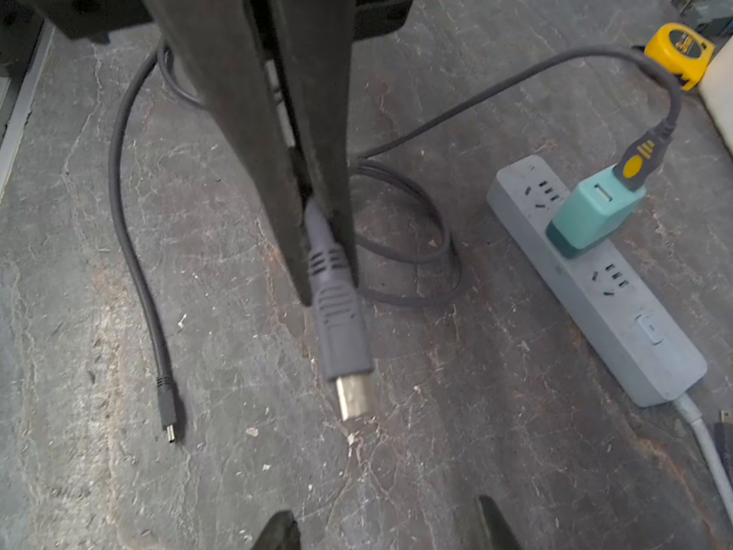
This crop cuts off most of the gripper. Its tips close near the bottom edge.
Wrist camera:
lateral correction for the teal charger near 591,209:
right
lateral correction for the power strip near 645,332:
right
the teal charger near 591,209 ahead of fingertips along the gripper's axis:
19 cm
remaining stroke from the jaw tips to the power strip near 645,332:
18 cm
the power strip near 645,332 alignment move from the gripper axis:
right 17 cm and down 6 cm
